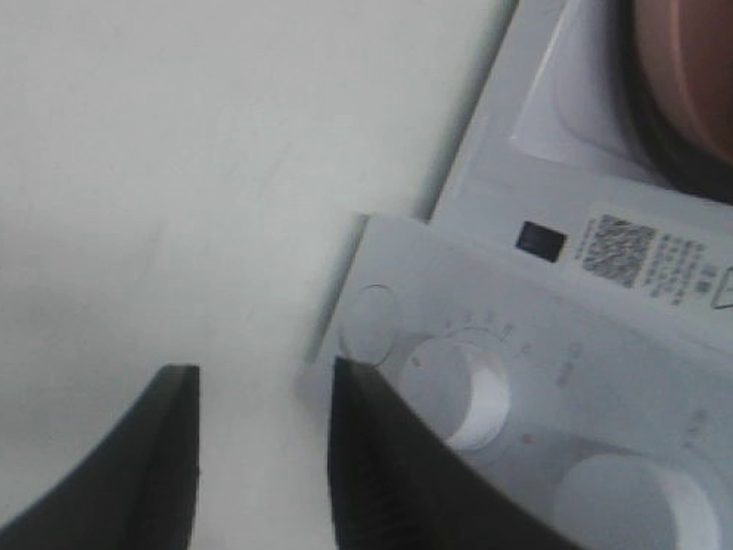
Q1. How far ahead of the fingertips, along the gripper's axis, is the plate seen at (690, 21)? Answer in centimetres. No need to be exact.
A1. 23 centimetres

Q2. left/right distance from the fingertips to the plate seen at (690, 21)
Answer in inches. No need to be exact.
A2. right by 8 inches

